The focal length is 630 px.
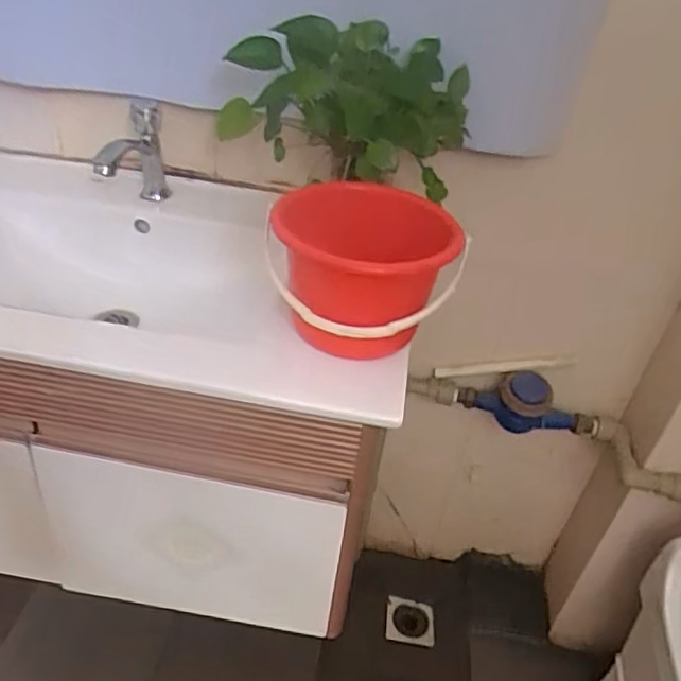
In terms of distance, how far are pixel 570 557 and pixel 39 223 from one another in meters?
1.202

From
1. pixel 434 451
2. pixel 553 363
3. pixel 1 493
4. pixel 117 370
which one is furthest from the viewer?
pixel 434 451

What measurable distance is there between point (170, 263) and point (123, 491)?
0.367 m

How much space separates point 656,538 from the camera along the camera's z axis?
108.0 centimetres

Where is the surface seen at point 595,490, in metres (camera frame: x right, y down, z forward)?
(0.496, 0.292, 1.226)

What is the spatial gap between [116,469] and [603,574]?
938 millimetres

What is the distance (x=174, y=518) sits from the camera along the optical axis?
2.455 feet

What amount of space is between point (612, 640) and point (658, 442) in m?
0.432

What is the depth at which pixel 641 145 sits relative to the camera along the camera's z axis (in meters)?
1.389

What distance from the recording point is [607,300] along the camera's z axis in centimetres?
103.1

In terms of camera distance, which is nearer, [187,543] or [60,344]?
[60,344]

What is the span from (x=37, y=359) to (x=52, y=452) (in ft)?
0.451

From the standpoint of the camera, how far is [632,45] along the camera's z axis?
3.530 feet

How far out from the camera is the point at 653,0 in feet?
3.179

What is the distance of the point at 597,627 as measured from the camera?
47.60 inches

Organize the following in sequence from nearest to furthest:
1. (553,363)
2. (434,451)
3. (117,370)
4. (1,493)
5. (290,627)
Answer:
1. (117,370)
2. (1,493)
3. (290,627)
4. (553,363)
5. (434,451)

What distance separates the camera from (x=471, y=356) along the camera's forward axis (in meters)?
1.107

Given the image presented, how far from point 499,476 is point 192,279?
704mm

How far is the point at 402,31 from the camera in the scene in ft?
2.525

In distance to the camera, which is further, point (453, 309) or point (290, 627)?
point (453, 309)

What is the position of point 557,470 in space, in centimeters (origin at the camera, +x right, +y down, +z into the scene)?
(41.2, 24.6, 119.6)

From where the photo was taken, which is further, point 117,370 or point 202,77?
point 202,77

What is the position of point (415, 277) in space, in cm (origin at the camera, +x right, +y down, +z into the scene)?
(7.0, -5.9, 58.7)
